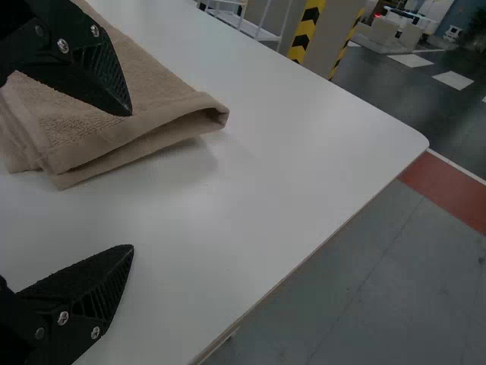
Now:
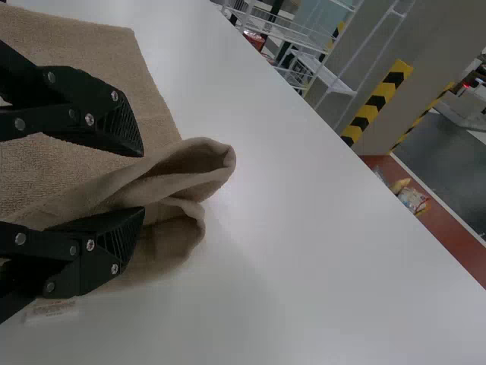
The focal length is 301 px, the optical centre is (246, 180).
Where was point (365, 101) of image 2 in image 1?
[291, 43]
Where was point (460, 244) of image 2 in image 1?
hidden
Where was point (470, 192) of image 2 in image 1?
[402, 107]
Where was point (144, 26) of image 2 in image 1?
out of view
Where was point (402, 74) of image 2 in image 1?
[316, 8]
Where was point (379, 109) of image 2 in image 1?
[305, 48]
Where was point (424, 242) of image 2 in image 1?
[357, 103]
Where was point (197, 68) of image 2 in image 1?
[132, 14]
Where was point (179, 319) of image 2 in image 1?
[190, 151]
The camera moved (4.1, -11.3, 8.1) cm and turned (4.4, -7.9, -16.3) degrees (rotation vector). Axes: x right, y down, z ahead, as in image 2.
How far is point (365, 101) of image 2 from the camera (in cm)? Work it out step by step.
Match in image 1: (291, 43)
Lens distortion: small
With the camera's turn undone = (291, 43) rotated by (-4.4, 7.9, 16.3) degrees = (366, 89)
Shift in y = 89 - 101 = -12 px
Pixels from centre = 89 - 180 = -91 px
Depth = (focal length × move down - pixels from centre × move ahead) / shift = (301 × (-11.3) - (-91) × 8.1) / (-12) = (-3401.3 - (-737.1)) / (-12) = -2664.2 / (-12) = 222.0 cm
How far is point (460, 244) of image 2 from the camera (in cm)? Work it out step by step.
Match in image 1: hidden, so can't triangulate
Estimated depth ≈ 224.1 cm
